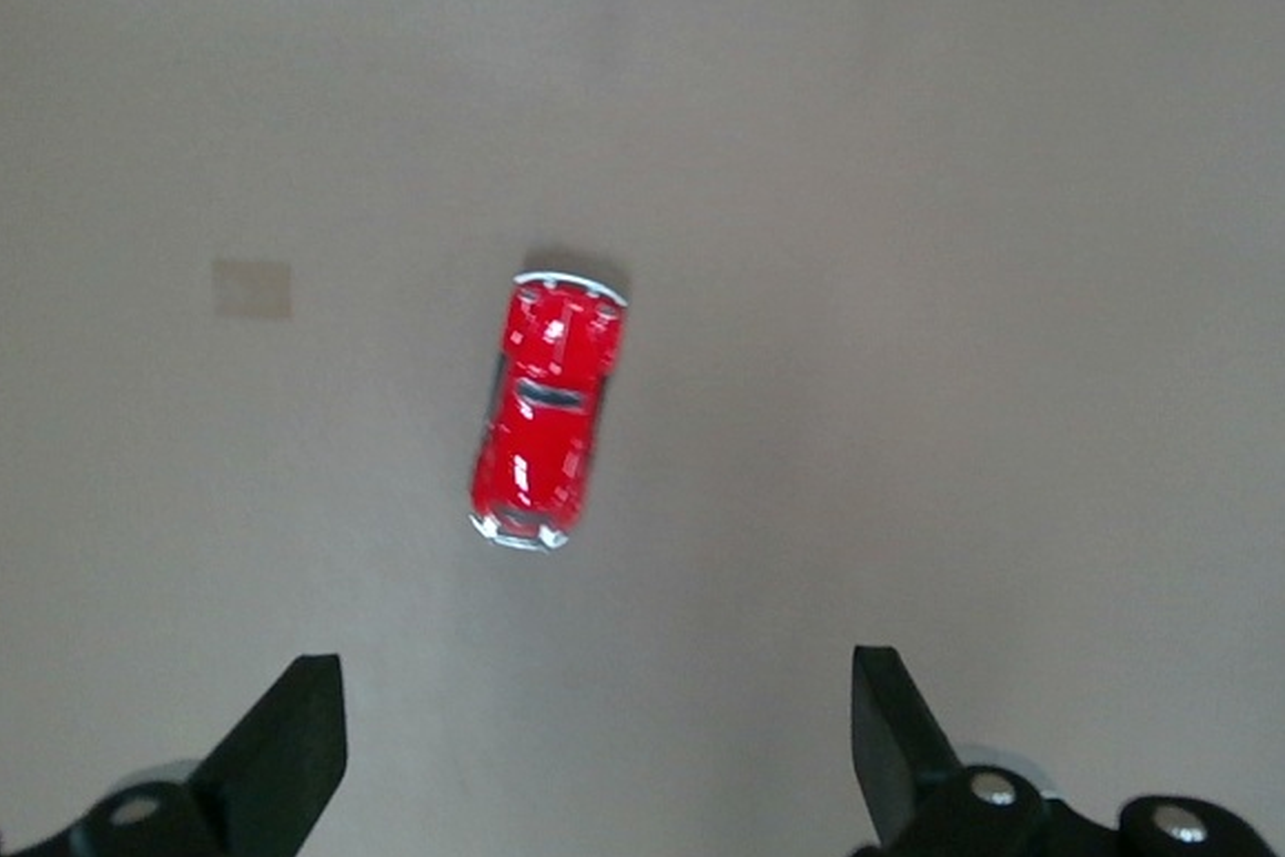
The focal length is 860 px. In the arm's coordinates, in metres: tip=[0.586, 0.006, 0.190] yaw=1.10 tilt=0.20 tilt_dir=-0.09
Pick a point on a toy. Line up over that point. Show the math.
Toy: at (547, 407)
Spot straight below the gripper: (595, 380)
Gap right in the picture ≈ -0.019 m
Gap up in the picture ≈ -0.009 m
Picture right, in the arm's axes = (cos(yaw), sin(yaw)) = (cos(1.10), sin(1.10)) = (0.454, 0.891)
Picture up, in the arm's axes = (-sin(yaw), cos(yaw)) = (-0.891, 0.454)
Move = gap right × picture right + gap up × picture up = -0.019 × (0.454, 0.891) + (-0.009) × (-0.891, 0.454) = (-0.001, -0.021) m
Goal = tip + move = (0.586, 0.006) + (-0.001, -0.021) = (0.585, -0.015) m
Length of the move = √((-0.001)² + (-0.021)²) = 0.021 m
Already lined up (within 0.02 m)? 0.021 ≥ 0.02, so no
